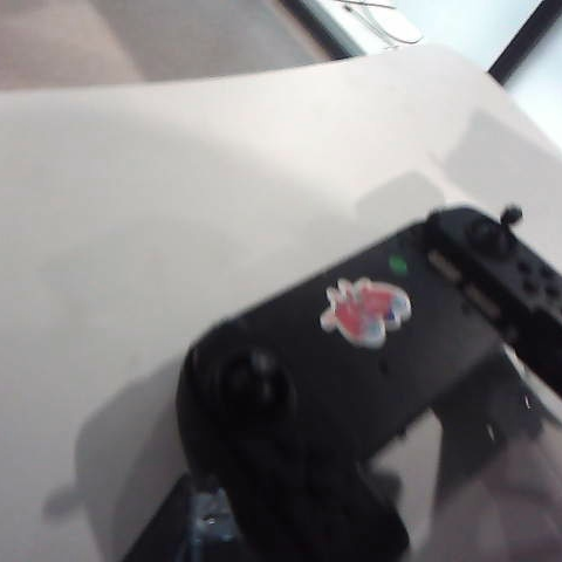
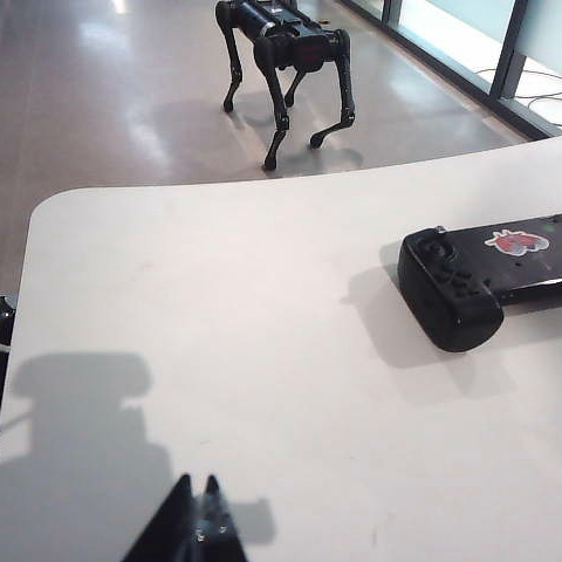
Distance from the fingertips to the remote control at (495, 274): 380 millimetres.
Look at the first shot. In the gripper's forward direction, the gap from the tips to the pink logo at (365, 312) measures 152 millimetres.
